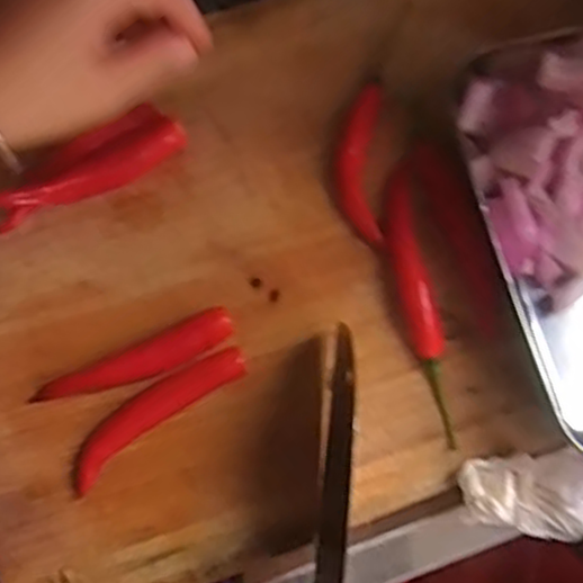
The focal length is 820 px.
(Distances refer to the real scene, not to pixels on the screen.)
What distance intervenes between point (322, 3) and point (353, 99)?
74 mm

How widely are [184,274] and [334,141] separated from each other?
0.125 meters

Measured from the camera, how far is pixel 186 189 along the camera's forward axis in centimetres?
50.1

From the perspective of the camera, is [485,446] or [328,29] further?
[328,29]

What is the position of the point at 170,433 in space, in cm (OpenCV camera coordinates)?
(-6.9, 8.2, 47.3)

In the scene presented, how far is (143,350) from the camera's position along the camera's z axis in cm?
46.3

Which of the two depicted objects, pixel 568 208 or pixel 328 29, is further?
pixel 328 29

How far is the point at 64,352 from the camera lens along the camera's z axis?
47.8 cm

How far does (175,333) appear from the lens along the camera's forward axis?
46.6cm

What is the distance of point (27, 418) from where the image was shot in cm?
47.0

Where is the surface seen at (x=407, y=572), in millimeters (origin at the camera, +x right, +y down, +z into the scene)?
(68, 164, 479)

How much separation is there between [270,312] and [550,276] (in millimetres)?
166

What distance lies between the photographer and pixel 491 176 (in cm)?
46.3

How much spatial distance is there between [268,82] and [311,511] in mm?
264

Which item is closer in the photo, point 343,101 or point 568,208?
point 568,208

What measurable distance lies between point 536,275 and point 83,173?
27.4 cm

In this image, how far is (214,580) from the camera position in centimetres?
45.4

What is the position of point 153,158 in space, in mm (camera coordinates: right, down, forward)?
(-83, -81, 495)

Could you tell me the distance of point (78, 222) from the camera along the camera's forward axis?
0.496 metres

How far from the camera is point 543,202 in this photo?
454 millimetres

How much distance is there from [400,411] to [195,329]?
127 mm
